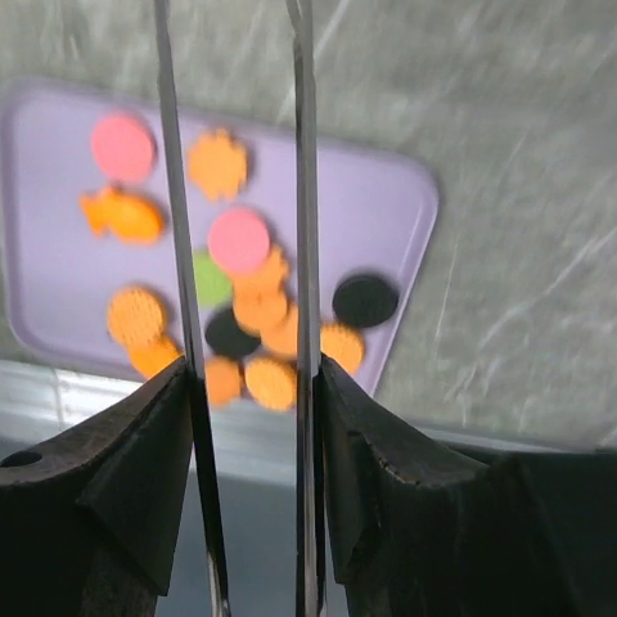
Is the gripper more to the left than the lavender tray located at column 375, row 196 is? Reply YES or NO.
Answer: YES
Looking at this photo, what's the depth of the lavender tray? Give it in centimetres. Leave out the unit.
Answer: 34.6
